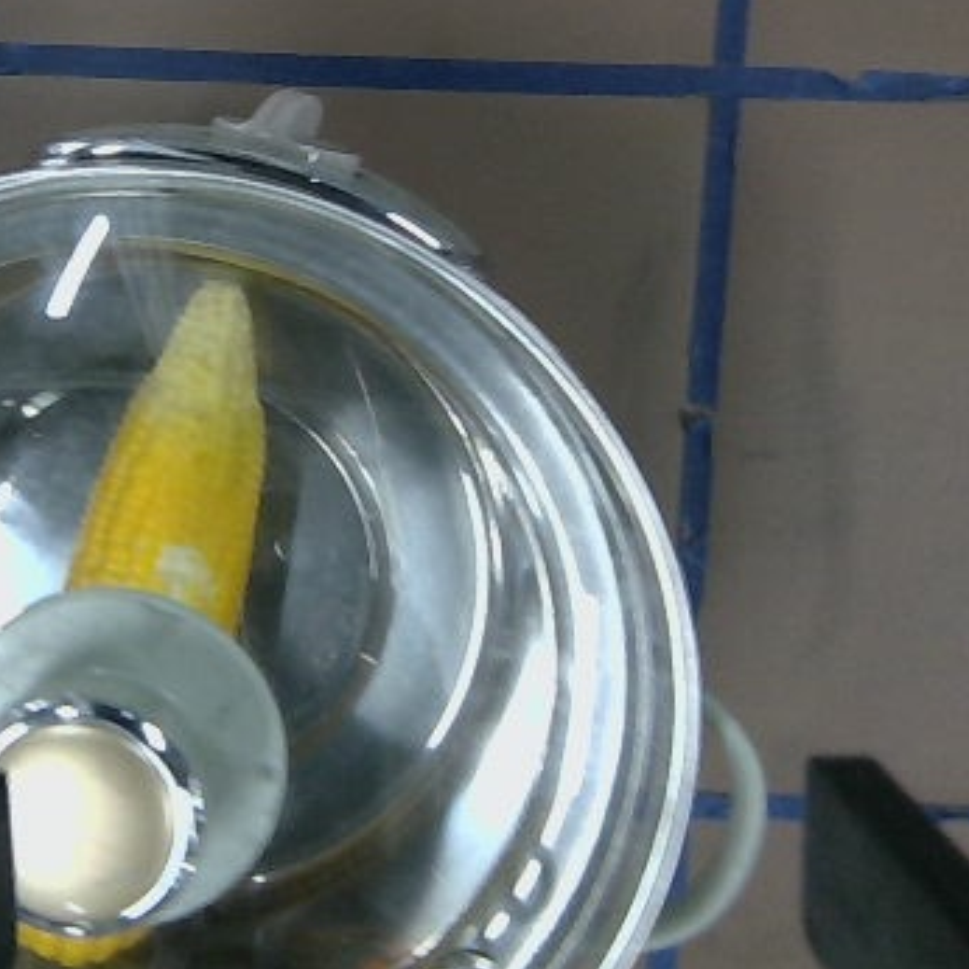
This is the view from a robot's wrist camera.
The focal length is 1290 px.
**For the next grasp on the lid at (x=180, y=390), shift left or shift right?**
left

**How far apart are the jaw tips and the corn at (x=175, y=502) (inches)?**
7.1

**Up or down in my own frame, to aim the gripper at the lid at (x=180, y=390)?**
up

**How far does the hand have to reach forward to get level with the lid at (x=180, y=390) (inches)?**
7.2

